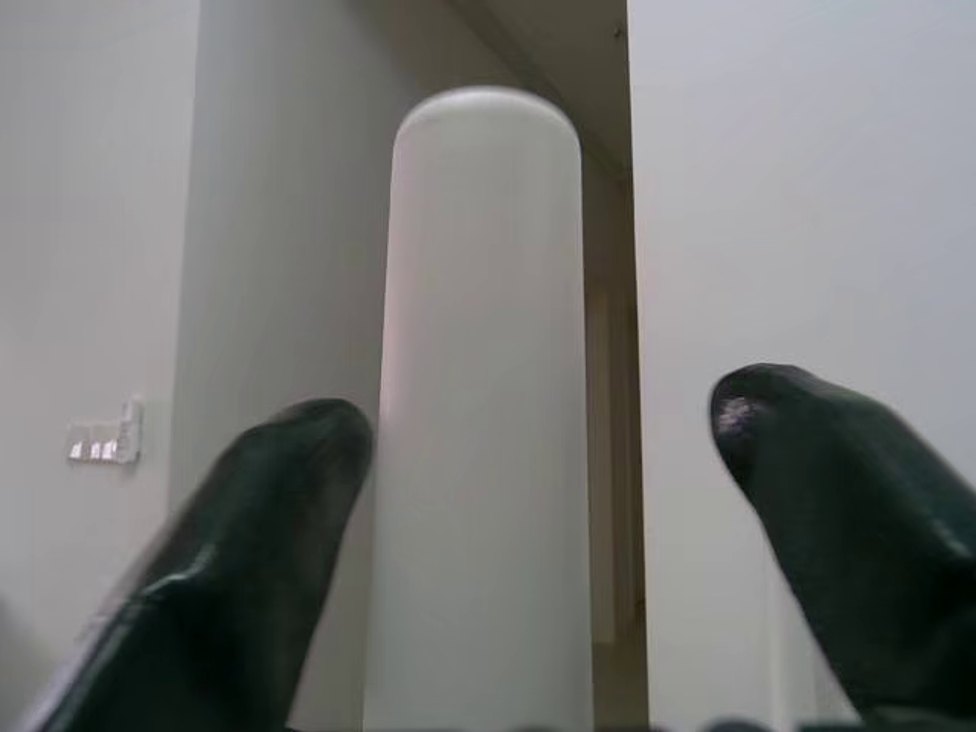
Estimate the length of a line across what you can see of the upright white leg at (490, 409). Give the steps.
Physical size ≈ 3.4 cm
Edges: (380, 409), (584, 409)
Size in pixels = 584 - 380 = 204 px
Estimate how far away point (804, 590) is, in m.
0.077
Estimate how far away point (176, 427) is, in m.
0.797
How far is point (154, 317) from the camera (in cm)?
81.3
